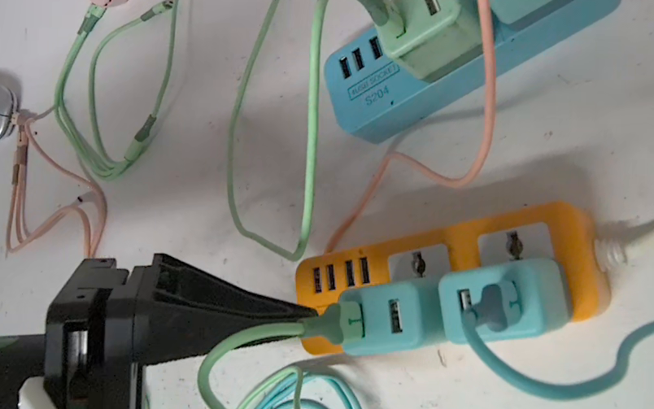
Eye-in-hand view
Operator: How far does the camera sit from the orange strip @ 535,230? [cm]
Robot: Roughly 24.0 cm
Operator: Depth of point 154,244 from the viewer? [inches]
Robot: Roughly 17.4 in
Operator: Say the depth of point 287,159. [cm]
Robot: Roughly 37.0 cm
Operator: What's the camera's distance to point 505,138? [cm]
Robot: Roughly 28.2 cm
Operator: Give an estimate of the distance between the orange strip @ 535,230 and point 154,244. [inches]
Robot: Roughly 11.9 in
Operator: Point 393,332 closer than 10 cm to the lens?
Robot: No
